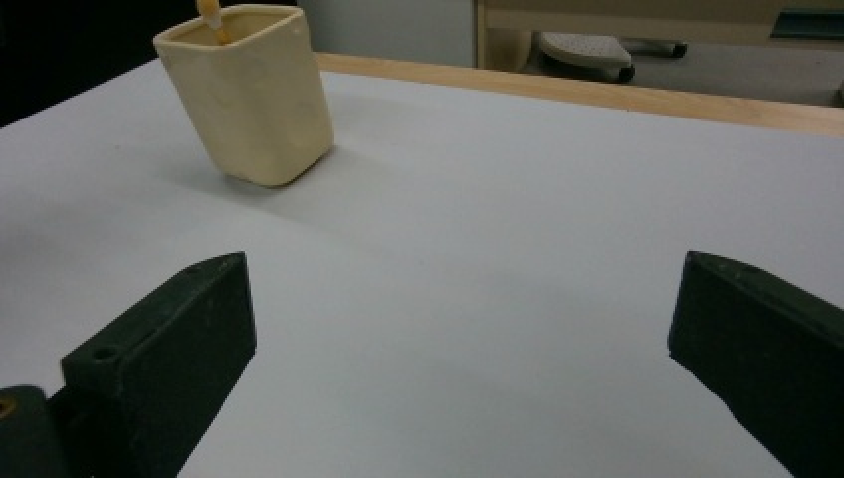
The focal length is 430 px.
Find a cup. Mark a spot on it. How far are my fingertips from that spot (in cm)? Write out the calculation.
Where the fingertips would meet: pixel (455, 264), depth ≈ 11.2 cm
Cup: pixel (247, 82), depth ≈ 27.2 cm
Ahead = object depth − fingertip depth = 27.2 − 11.2 = 16.0 cm
Right of the fingertips ≈ -11.8 cm
Down from the fingertips ≈ -10.5 cm
Distance = √(ahead² + right² + down²) = √(16.0² + (-11.8)² + (-10.5)²) = 22.5 cm
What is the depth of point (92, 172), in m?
0.381
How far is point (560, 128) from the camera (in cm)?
35.7
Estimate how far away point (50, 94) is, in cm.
93.9
